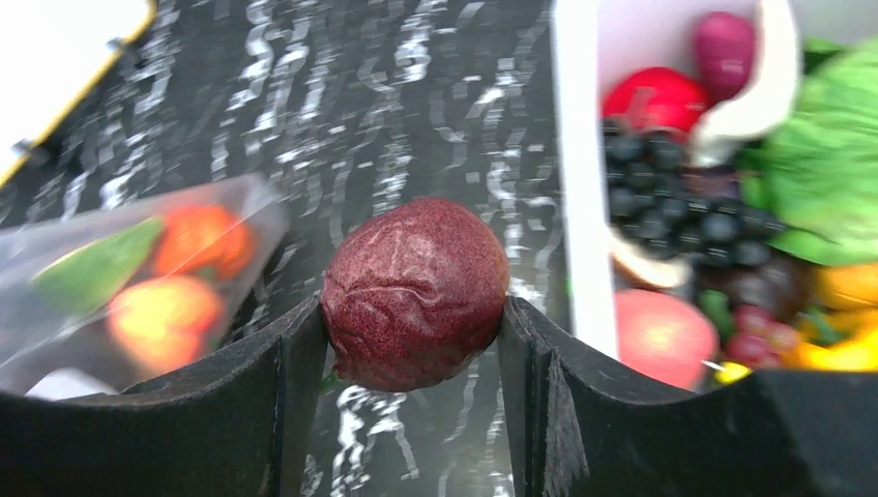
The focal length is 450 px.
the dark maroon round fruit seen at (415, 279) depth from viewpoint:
122 millimetres
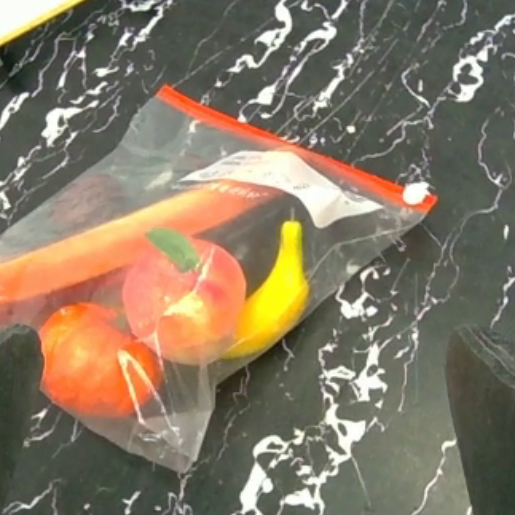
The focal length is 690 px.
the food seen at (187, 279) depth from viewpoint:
390 millimetres
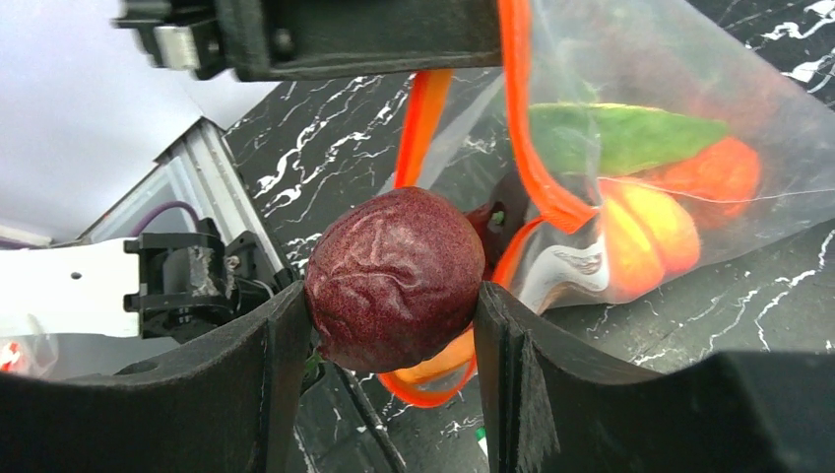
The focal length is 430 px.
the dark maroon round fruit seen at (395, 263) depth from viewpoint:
123 millimetres
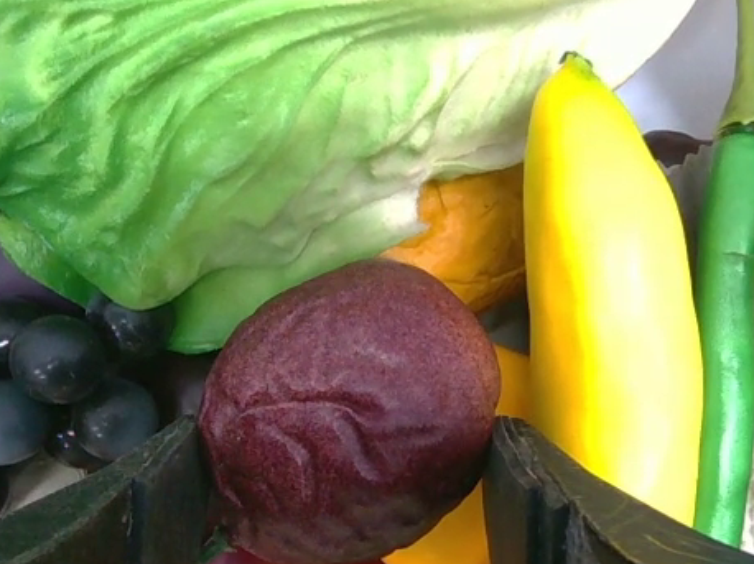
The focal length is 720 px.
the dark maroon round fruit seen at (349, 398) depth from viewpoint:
122 millimetres
